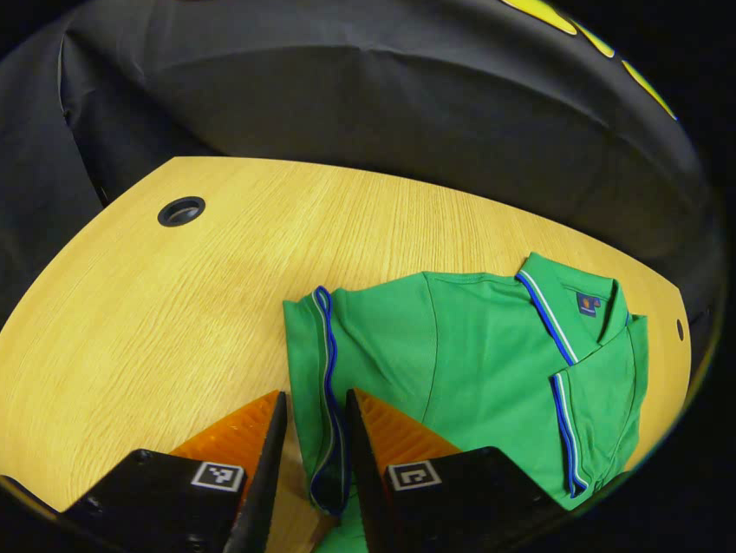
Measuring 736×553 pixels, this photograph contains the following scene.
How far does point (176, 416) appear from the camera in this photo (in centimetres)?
11.3

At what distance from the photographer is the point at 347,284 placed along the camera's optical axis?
19.6 centimetres

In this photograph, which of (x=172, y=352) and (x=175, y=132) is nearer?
(x=172, y=352)

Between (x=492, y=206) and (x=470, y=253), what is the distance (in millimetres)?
113

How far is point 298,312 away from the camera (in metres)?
0.172

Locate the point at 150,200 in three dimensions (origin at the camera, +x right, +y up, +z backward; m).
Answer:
(-0.247, 0.105, -0.238)

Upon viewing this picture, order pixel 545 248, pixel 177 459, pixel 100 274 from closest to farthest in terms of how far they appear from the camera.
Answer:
pixel 177 459, pixel 100 274, pixel 545 248

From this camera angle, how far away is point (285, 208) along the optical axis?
0.246m

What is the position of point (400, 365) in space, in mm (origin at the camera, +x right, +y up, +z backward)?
(20, -59, -154)

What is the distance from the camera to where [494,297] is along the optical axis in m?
0.201

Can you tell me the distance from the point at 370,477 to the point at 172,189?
0.356 meters

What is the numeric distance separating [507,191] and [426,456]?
322 millimetres

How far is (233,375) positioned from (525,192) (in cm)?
36.1

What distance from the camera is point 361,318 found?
0.173m

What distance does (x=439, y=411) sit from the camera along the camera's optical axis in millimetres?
137

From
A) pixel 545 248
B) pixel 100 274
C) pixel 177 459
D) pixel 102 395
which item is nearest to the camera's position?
pixel 177 459

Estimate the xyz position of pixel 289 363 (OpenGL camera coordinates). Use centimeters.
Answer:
(-4.4, -5.7, -14.8)

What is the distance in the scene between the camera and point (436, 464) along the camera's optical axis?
0.067 meters

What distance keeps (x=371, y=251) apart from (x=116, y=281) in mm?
222

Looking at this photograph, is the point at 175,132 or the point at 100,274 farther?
the point at 175,132

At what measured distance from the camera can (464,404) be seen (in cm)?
14.0

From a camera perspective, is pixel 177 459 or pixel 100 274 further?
pixel 100 274

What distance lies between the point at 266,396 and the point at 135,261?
0.182 metres
